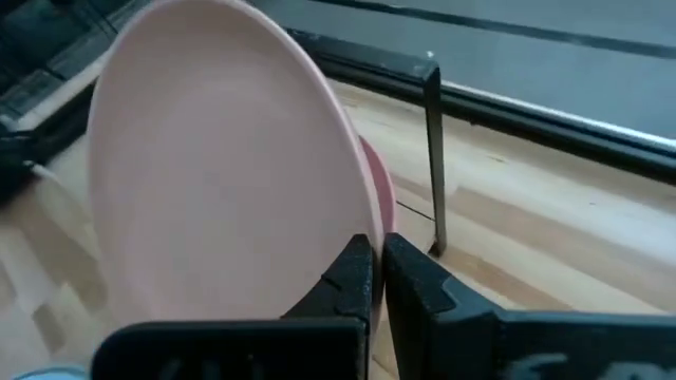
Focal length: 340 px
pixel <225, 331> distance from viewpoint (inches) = 1.4
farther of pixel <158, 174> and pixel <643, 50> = pixel <643, 50>
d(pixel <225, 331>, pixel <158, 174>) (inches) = 5.9
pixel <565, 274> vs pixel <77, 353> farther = pixel <77, 353>
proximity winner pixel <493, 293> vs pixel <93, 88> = pixel <493, 293>
